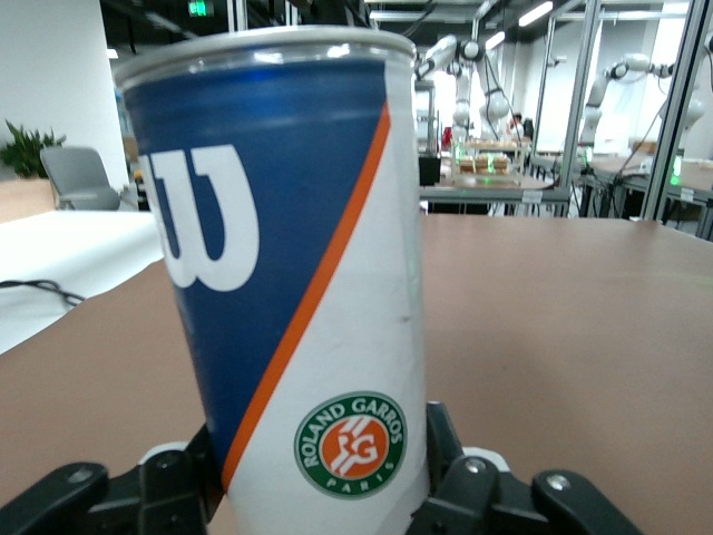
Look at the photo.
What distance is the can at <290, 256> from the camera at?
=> 9 cm
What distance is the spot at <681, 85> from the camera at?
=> 99 cm
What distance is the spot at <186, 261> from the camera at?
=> 10 cm
